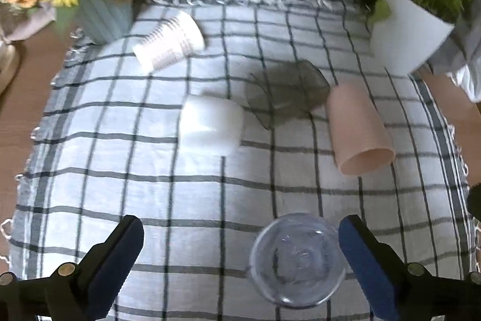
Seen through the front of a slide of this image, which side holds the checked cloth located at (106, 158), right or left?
Left
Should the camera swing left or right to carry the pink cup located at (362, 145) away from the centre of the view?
Left
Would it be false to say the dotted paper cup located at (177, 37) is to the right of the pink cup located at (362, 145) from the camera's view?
Yes
